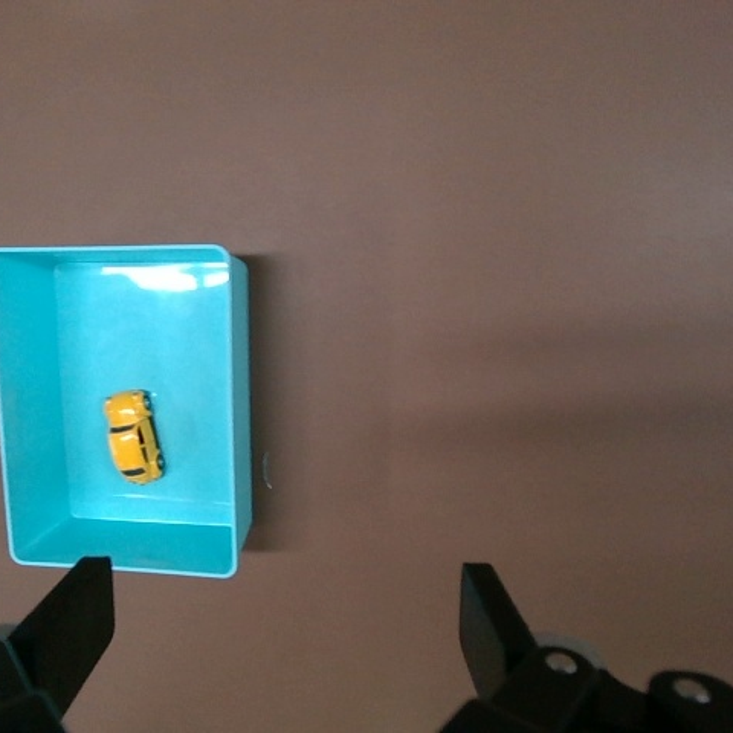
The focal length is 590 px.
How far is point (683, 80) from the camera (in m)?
0.56
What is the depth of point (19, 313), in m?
0.61
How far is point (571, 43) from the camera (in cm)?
57.1
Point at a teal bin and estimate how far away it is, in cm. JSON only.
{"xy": [92, 324], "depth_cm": 66.9}
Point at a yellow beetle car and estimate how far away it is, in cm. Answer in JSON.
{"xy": [135, 451], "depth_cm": 64.1}
